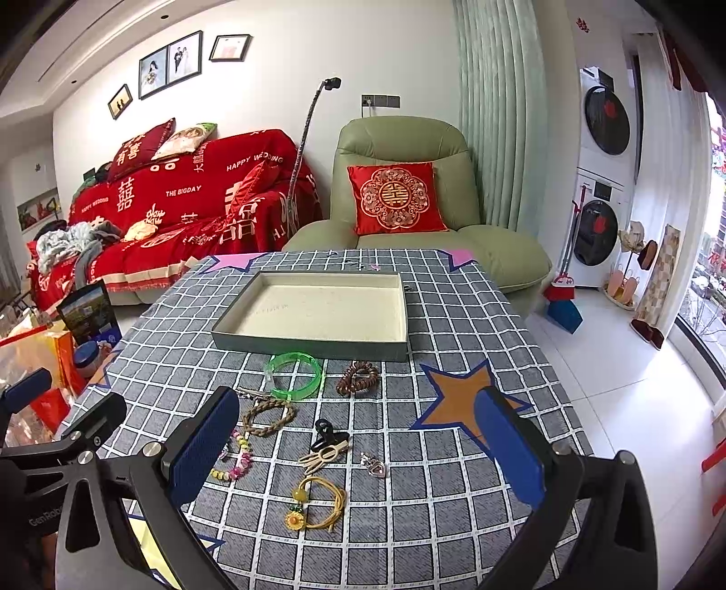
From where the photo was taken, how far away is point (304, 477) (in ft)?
0.781

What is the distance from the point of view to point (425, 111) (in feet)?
4.913

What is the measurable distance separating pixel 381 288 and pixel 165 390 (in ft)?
1.374

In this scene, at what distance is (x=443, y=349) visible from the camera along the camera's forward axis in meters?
0.393

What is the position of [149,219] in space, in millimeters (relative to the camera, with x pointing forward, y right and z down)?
(1493, -1451, -634)

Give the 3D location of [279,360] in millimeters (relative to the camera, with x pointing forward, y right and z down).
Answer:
(372, -105, 70)

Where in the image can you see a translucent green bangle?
(295,369)

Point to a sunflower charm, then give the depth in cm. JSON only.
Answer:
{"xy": [295, 519], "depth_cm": 19.3}

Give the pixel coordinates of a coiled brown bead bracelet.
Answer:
(358, 376)

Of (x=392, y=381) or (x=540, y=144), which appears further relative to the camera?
(x=540, y=144)

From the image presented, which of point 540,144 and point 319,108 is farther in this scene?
point 319,108

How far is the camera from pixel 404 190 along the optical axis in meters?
1.157

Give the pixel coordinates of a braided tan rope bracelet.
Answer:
(268,416)

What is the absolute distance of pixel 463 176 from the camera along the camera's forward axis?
4.140ft

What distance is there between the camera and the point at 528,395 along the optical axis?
0.307 metres

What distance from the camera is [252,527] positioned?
0.187 m

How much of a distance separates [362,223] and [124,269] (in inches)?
52.62

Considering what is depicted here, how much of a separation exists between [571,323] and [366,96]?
1.924 metres

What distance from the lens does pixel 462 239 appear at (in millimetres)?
1056

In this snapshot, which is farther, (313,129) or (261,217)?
(313,129)

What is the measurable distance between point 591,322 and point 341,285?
179.4cm
